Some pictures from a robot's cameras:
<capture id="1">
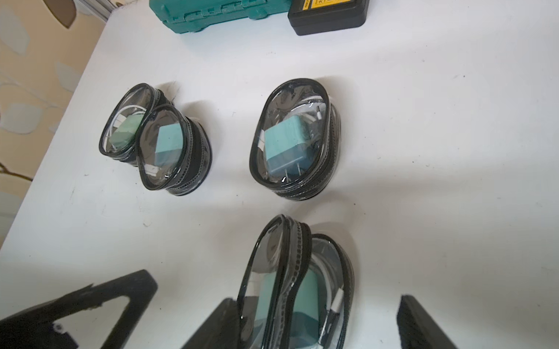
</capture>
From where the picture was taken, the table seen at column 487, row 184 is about 16.2cm away.
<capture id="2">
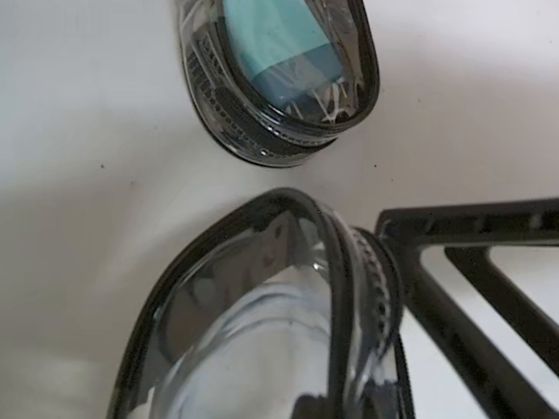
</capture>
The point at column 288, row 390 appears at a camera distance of 14.6cm.
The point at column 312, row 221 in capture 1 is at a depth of 22.2cm.
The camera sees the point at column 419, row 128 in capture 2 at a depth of 27.4cm.
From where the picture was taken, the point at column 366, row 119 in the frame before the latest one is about 22.6cm away.
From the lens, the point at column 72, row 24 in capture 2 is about 18.7cm away.
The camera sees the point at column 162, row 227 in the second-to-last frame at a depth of 31.2cm.
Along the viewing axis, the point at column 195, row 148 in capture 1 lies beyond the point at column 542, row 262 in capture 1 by 15.7cm.
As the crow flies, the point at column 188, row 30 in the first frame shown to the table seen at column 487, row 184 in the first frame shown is 44.8cm.
